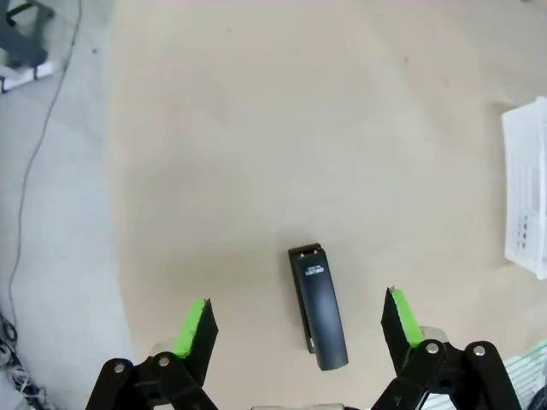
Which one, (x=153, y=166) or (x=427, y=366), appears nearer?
(x=427, y=366)

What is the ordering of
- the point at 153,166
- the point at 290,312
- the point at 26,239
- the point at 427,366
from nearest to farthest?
1. the point at 427,366
2. the point at 153,166
3. the point at 290,312
4. the point at 26,239

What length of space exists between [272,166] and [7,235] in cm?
154.1

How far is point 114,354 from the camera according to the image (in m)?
1.21

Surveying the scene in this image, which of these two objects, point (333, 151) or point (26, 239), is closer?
point (333, 151)

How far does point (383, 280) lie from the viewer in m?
0.32

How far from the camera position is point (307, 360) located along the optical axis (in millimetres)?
318

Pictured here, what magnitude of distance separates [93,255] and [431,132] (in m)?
1.30

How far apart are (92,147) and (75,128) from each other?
128 millimetres

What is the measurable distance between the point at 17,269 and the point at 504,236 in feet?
5.81

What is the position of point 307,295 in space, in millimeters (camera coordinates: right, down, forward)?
(30, 76, 267)

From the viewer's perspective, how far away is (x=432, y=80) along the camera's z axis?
303 mm

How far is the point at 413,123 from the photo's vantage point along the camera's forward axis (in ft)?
1.00

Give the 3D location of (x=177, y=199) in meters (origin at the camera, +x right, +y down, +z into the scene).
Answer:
(-0.093, -0.010, 0.290)

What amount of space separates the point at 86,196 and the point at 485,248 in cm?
132.9

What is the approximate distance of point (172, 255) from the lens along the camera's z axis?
0.29 metres

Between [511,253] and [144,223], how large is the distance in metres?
0.44

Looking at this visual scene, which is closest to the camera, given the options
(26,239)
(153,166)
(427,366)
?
(427,366)

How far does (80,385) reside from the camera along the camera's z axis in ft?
3.97

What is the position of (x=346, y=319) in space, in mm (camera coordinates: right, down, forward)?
(79, 120, 317)

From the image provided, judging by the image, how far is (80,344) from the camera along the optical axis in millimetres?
1191

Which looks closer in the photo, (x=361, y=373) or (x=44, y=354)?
(x=361, y=373)

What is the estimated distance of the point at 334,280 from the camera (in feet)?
1.02
